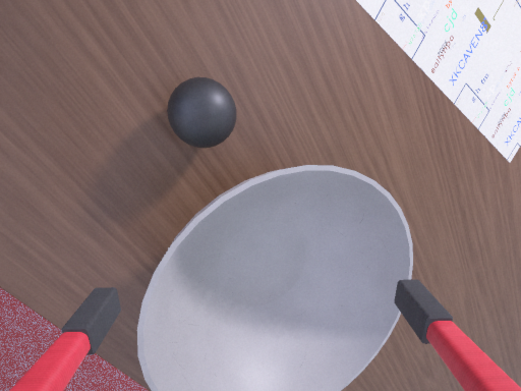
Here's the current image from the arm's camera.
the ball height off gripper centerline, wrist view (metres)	0.062 up
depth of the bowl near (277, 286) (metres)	0.246
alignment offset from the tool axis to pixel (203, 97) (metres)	0.027 left, 0.070 up
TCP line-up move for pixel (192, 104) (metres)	0.032 left, 0.066 up
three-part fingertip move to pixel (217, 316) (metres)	0.031 left, 0.094 down, 0.095 forward
